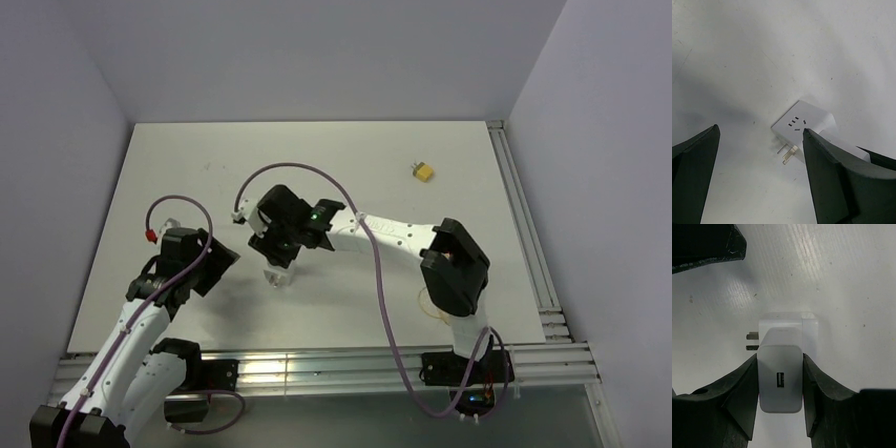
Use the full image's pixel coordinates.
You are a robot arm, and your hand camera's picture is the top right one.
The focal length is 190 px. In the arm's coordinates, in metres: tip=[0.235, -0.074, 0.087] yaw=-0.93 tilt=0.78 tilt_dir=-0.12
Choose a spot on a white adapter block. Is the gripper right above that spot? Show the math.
White adapter block: at (800, 120)
Spot straight below the gripper: (723, 104)
Gap right in the picture ≈ 0.088 m
Gap up in the picture ≈ -0.029 m
Picture right, in the arm's axes = (cos(yaw), sin(yaw)) = (cos(-0.93), sin(-0.93)) = (0.598, -0.802)
Picture up, in the arm's axes = (-sin(yaw), cos(yaw)) = (0.802, 0.598)
Move = gap right · picture right + gap up · picture up = 0.088 · (0.598, -0.802) + (-0.029) · (0.802, 0.598) = (0.029, -0.088) m
Target = tip + move = (0.235, -0.074) + (0.029, -0.088) = (0.264, -0.162) m
Length of the move = √(0.029² + (-0.088)²) = 0.093 m
Lined up (within 0.02 m)? 0.093 ≥ 0.02, so no
